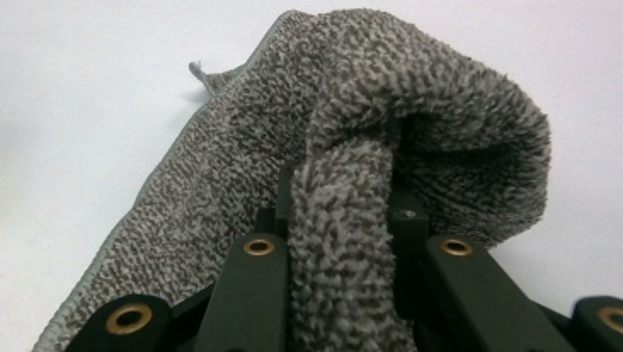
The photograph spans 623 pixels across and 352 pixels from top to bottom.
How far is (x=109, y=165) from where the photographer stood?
0.545 feet

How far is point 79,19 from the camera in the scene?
242mm

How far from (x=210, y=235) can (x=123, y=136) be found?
0.338 feet

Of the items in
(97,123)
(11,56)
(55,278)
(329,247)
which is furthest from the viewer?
(11,56)

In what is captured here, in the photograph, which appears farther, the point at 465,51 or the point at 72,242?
the point at 465,51

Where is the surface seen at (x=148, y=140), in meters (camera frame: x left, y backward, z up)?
(0.077, -0.174, 0.017)

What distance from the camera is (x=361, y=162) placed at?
7.5cm

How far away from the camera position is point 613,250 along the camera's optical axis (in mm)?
131

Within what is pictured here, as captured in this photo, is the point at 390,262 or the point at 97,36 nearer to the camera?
the point at 390,262

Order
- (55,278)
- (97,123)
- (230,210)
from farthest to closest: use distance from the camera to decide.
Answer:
(97,123)
(55,278)
(230,210)

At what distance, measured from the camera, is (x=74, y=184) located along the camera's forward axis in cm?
16.1

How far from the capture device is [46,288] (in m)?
0.134

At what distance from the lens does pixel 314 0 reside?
0.778ft

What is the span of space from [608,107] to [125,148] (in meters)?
0.224

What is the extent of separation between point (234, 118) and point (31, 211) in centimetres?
11.1

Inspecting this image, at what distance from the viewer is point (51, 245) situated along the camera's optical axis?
14.5 centimetres

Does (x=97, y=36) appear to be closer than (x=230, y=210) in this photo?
No

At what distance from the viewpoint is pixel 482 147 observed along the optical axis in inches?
3.41

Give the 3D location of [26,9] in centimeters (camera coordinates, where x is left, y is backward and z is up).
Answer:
(20.3, -25.4, 11.9)

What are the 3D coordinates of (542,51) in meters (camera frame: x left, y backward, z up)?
(-0.122, -0.194, 0.066)

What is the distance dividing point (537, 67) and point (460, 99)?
146 millimetres

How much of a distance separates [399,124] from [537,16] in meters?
0.192

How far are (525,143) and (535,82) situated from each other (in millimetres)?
122
